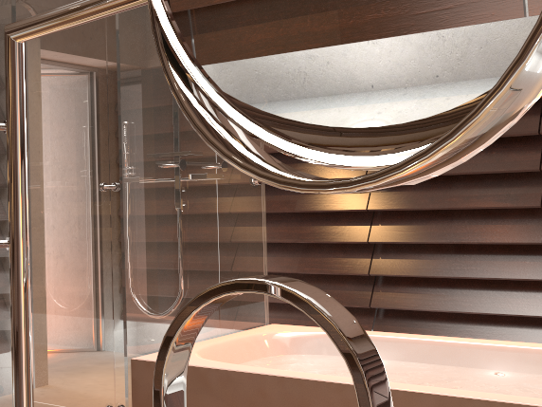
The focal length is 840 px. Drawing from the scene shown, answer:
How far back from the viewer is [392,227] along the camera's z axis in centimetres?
496

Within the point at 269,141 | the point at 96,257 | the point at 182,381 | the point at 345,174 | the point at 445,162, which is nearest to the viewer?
the point at 445,162

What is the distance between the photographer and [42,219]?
3658 millimetres

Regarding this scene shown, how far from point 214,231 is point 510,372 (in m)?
1.17

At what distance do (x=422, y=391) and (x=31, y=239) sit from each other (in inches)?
78.4

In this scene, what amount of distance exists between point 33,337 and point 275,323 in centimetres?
207

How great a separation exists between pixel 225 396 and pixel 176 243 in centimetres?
67

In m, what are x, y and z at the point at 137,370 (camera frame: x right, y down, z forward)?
(-0.45, 0.56, 2.79)

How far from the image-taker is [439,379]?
111 inches

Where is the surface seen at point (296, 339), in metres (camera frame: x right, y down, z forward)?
(0.10, 0.53, 3.34)

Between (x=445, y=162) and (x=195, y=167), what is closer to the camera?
(x=445, y=162)

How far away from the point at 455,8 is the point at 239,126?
99 mm

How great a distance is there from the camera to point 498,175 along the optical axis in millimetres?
4682

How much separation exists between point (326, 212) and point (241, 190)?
1886 mm

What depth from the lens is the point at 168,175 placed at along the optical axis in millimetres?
3022

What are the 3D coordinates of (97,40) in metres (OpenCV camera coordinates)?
(-0.84, -0.79, 3.98)

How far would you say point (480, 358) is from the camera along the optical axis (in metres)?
3.00

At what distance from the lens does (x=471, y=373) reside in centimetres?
292

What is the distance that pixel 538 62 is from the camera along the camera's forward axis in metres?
0.24

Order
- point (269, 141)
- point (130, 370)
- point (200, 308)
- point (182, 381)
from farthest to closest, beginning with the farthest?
point (130, 370)
point (182, 381)
point (200, 308)
point (269, 141)

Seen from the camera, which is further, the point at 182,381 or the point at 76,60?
the point at 76,60

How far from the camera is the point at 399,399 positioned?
7.55 feet

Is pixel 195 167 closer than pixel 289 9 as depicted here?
No
